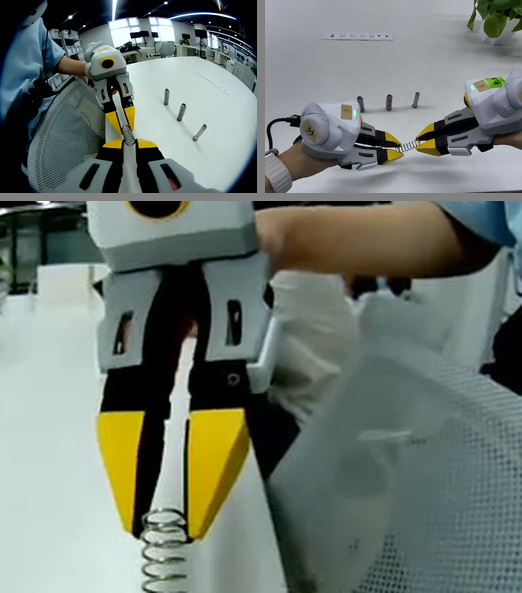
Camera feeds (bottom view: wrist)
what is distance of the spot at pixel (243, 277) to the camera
around 171 millimetres
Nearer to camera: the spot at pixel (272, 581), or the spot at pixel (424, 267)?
the spot at pixel (272, 581)
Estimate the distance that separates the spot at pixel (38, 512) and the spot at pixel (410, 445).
around 266 millimetres
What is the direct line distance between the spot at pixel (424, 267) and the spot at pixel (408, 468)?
around 207 millimetres
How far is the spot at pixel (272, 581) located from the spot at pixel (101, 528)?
around 122 millimetres
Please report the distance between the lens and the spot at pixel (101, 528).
around 229 millimetres
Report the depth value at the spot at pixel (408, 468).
around 232 millimetres
